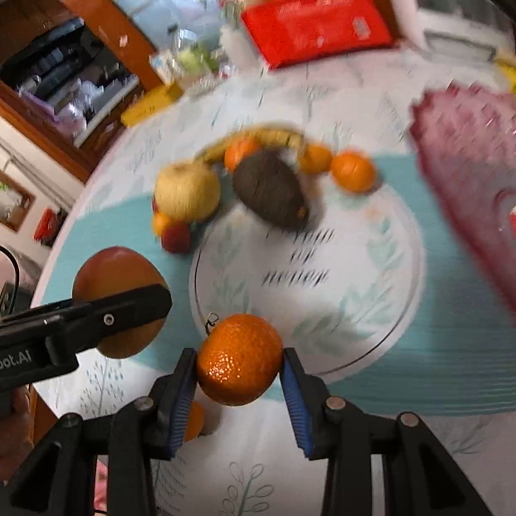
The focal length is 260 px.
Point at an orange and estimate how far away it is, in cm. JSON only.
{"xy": [238, 361], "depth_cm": 9.9}
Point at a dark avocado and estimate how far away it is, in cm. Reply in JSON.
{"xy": [266, 184], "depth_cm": 18.1}
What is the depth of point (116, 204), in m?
0.392
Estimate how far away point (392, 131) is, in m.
0.204
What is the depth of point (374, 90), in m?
0.242
